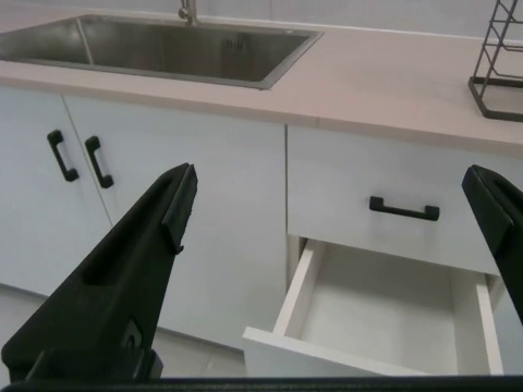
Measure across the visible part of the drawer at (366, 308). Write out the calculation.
True span ≈ 33.6 cm
Endpoints: (282, 308), (490, 308)
Apparent span = 490 − 282 = 208 px
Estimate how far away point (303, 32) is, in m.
0.87
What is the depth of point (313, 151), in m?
0.52
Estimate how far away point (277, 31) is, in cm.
87.5
